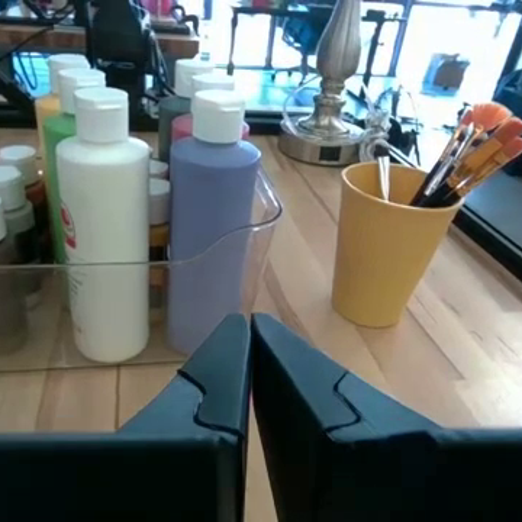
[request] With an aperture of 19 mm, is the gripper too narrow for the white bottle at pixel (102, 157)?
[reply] Yes
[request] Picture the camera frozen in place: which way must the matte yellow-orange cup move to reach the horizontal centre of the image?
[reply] left
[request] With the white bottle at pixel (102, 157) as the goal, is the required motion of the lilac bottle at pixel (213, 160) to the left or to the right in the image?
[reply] left
